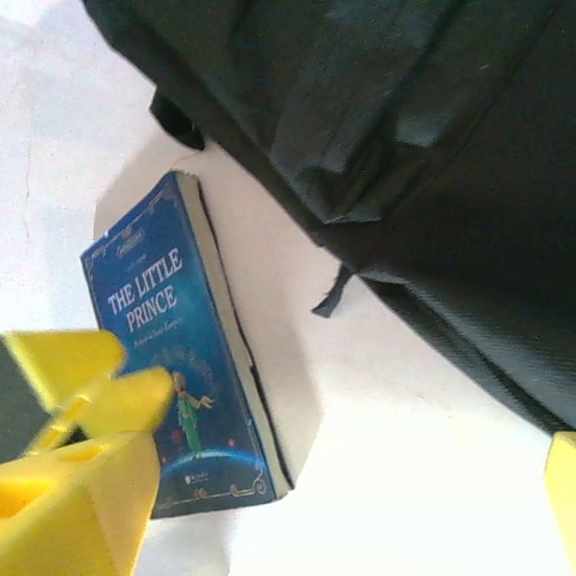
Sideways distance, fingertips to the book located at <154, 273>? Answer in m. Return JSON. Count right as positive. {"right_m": -0.133}
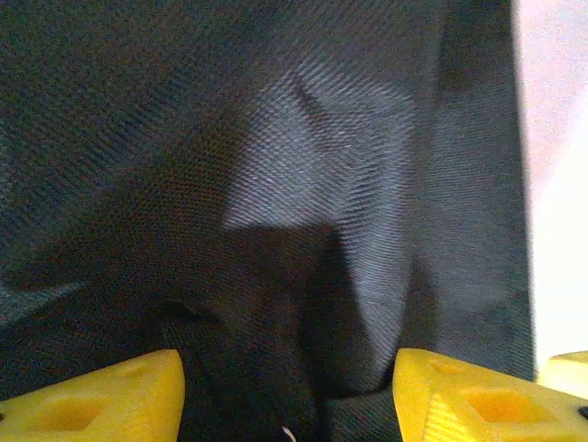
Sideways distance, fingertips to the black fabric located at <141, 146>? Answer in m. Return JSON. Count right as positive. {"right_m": -0.030}
